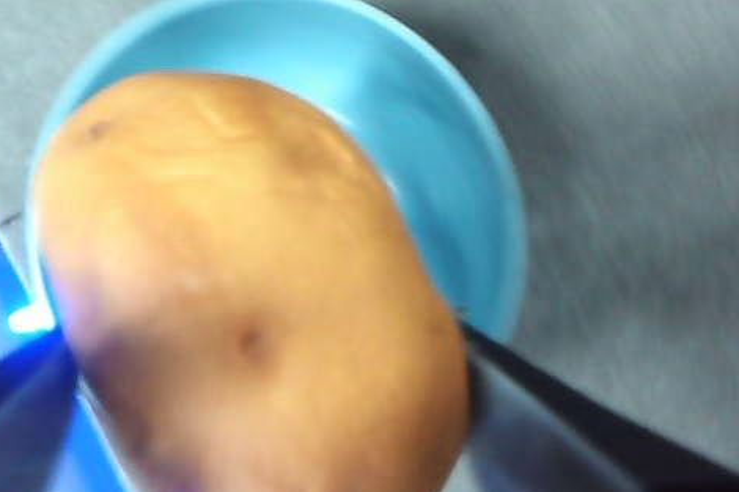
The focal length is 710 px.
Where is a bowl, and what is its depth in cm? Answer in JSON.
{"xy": [450, 159], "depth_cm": 20.6}
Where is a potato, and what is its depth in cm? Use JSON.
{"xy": [253, 312], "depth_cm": 8.7}
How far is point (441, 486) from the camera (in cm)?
9.1
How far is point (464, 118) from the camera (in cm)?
20.1
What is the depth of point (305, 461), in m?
0.08
